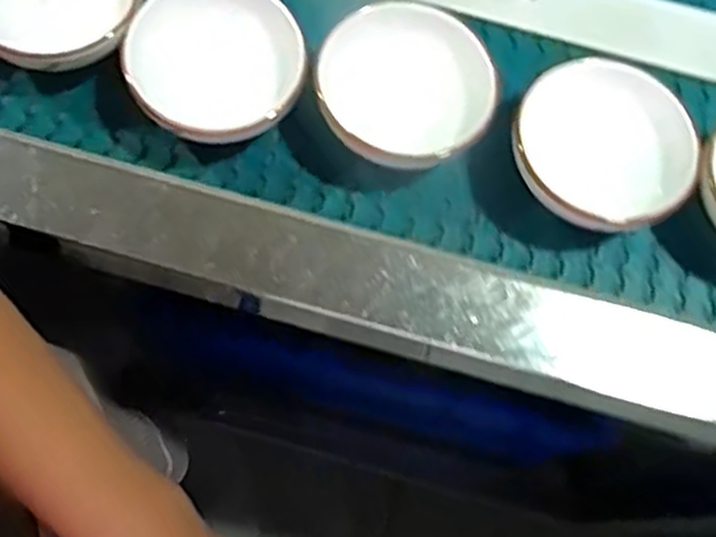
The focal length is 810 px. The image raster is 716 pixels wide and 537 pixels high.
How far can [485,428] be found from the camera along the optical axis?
38.79 inches

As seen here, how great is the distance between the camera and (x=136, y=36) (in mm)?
483

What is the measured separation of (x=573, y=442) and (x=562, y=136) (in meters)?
0.54

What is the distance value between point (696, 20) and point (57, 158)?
0.45 meters

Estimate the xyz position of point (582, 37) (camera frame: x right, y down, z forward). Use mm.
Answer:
(157, -163, 575)

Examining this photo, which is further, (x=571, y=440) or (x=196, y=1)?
(x=571, y=440)

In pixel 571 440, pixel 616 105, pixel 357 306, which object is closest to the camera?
pixel 357 306

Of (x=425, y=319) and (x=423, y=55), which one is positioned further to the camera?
(x=423, y=55)

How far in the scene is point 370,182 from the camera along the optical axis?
52.0 centimetres

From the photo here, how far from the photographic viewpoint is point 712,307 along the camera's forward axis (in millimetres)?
516

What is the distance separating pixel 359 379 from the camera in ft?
3.18

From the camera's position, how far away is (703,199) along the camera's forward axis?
0.52 metres

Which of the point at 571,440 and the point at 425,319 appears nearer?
the point at 425,319

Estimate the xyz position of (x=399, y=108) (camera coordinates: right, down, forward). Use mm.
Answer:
(25, -96, 485)

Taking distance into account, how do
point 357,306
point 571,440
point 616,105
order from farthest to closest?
1. point 571,440
2. point 616,105
3. point 357,306

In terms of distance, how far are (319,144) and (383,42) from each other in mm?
75

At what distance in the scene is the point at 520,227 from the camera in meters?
0.52

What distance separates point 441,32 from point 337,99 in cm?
8.1

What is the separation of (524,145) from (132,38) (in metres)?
0.25

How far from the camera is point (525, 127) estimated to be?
1.623 feet

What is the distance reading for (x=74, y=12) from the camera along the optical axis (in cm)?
53.0

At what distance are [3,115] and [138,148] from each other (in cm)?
9.2

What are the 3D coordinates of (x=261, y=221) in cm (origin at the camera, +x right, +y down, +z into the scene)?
(-5.5, -2.7, 45.8)
